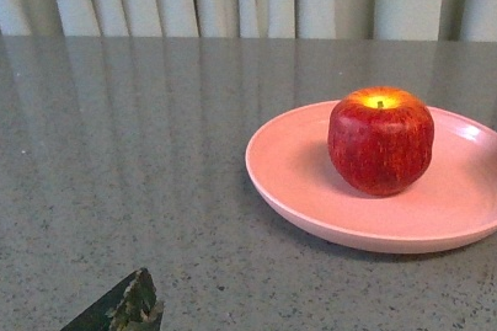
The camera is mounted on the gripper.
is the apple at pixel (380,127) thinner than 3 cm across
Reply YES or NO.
NO
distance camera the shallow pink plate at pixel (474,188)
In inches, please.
13.7
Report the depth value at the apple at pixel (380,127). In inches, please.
11.9
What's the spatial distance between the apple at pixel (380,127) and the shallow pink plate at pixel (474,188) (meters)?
0.095
